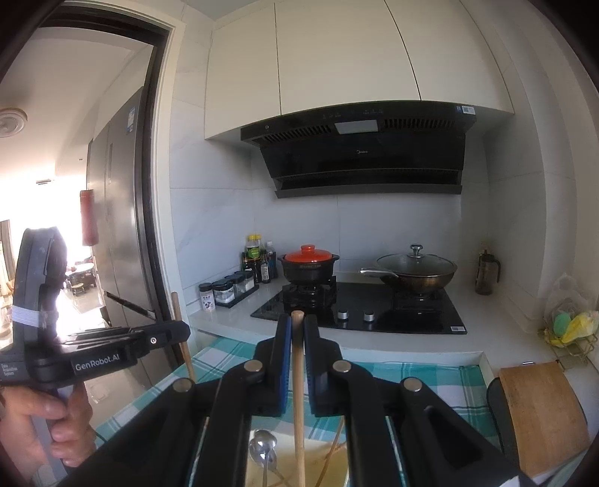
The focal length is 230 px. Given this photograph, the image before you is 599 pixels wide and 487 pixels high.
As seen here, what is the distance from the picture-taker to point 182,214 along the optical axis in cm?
80.1

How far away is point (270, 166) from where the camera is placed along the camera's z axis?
3.265 ft

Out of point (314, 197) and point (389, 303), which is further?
point (314, 197)

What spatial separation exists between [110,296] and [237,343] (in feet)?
3.504

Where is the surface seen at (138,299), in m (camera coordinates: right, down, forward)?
(-0.748, 0.192, 0.898)

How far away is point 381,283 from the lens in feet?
3.404

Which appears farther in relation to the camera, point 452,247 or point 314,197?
point 314,197

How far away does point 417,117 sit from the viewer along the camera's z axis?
57.1cm

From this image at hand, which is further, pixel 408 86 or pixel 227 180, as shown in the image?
pixel 227 180

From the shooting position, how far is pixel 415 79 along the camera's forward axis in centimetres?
50.7

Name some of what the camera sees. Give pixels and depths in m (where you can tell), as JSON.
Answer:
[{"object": "tray", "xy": [333, 465]}, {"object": "metal spoon", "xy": [263, 450], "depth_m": 0.261}, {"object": "wooden cutting board", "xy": [543, 412]}]

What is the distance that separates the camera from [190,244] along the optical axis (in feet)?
2.795

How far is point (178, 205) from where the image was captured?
0.780m

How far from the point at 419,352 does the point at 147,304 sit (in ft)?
3.468

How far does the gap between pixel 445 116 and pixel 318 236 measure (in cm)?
82.0

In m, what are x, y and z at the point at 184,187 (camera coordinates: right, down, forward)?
(-0.438, -0.283, 0.797)

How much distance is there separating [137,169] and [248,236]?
2.246 feet

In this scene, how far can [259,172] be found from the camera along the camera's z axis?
1.216 metres
